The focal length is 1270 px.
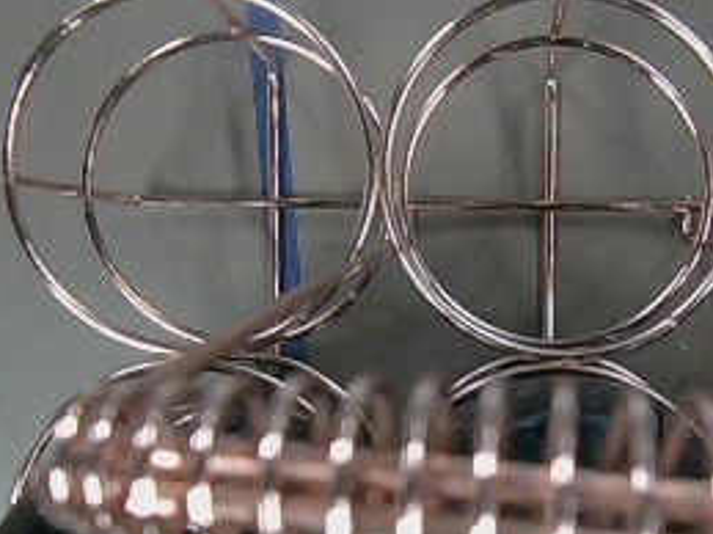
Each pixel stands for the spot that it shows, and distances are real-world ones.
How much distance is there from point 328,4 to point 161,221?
0.087 m

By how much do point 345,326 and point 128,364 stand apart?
0.234 feet

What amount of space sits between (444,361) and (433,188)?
0.182 ft

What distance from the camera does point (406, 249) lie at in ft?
1.317

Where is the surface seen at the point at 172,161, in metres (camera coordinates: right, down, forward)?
(-0.057, -0.033, 0.422)

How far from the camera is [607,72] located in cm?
40.5

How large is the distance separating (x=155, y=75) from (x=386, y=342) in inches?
4.36

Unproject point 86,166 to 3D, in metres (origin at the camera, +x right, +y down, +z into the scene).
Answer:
(-0.084, -0.031, 0.423)

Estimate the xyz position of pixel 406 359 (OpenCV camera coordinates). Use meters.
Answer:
(0.016, 0.030, 0.411)

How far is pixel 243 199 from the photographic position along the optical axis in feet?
1.367

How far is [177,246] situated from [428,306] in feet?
0.269

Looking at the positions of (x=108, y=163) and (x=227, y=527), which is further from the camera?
(x=108, y=163)

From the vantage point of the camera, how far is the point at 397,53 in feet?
1.356

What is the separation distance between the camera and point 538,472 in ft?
0.284

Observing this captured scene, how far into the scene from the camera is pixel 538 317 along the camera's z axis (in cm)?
40.5

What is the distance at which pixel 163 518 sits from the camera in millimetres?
96

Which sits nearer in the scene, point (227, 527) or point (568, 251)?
point (227, 527)

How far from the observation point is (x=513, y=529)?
8.7 centimetres

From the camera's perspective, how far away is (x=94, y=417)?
101 millimetres

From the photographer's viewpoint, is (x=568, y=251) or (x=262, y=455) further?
(x=568, y=251)

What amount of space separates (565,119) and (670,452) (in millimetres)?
325
